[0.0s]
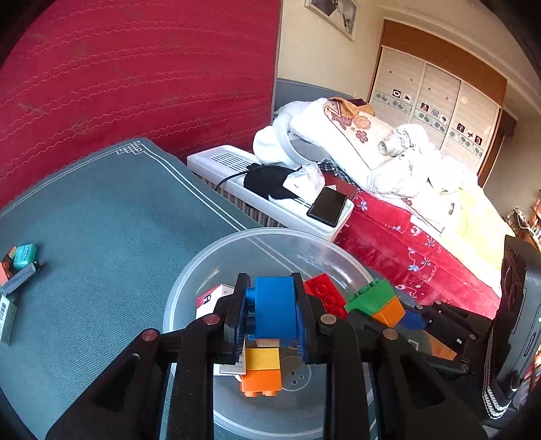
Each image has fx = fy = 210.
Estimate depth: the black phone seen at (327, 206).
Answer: Somewhere near 52.6 centimetres.
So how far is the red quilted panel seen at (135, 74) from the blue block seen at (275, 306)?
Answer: That's roughly 70.8 centimetres.
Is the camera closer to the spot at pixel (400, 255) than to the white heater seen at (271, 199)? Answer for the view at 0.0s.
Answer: No
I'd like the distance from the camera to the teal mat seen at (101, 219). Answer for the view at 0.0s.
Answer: Roughly 24.7 centimetres.
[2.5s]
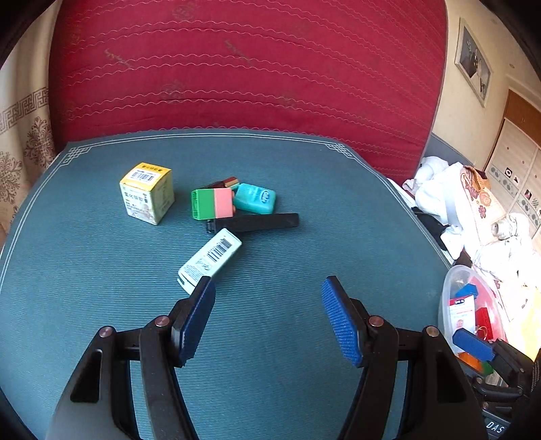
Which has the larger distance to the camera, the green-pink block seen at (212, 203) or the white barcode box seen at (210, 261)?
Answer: The green-pink block is deeper.
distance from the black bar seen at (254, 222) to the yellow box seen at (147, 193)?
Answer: Looks like 11.4 centimetres.
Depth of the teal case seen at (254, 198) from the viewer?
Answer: Close to 25.3 centimetres.
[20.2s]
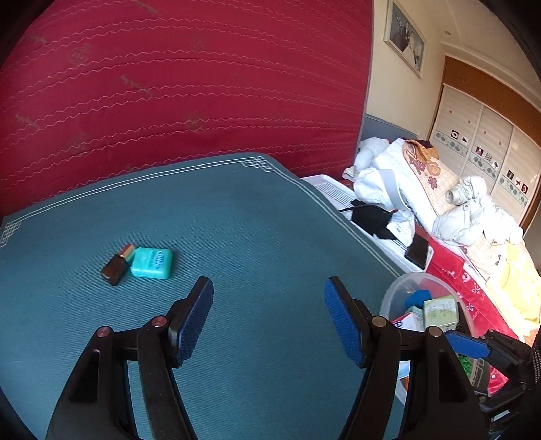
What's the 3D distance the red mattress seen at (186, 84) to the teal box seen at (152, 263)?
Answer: I get 45.1 centimetres.
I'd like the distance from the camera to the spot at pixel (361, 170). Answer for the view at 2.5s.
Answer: About 44.6 centimetres from the camera.
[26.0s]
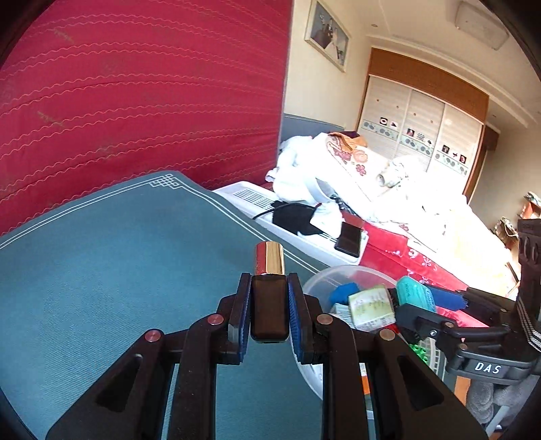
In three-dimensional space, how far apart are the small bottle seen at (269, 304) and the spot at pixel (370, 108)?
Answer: The distance is about 422.5 centimetres.
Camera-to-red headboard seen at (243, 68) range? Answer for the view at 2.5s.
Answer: I'd say 41.8 centimetres.
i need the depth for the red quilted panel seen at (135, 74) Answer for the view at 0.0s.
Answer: I'd say 40.4 centimetres.
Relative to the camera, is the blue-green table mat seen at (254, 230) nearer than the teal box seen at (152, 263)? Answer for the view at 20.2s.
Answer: No
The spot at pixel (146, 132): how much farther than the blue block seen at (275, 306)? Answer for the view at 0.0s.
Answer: 45.4 centimetres farther.
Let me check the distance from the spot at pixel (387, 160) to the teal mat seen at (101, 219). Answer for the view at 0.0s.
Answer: I'd say 118.6 centimetres.
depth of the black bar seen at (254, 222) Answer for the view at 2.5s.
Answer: Maybe 21.7 centimetres.
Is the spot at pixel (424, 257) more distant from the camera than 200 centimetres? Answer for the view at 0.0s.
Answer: No
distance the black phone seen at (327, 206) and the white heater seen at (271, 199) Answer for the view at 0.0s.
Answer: Just about 14.9 centimetres.
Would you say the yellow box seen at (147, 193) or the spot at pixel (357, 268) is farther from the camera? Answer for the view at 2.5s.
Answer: My answer is the spot at pixel (357, 268).
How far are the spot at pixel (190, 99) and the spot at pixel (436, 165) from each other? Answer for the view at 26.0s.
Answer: Around 403.4 centimetres.
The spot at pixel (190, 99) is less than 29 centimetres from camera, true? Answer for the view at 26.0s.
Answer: No
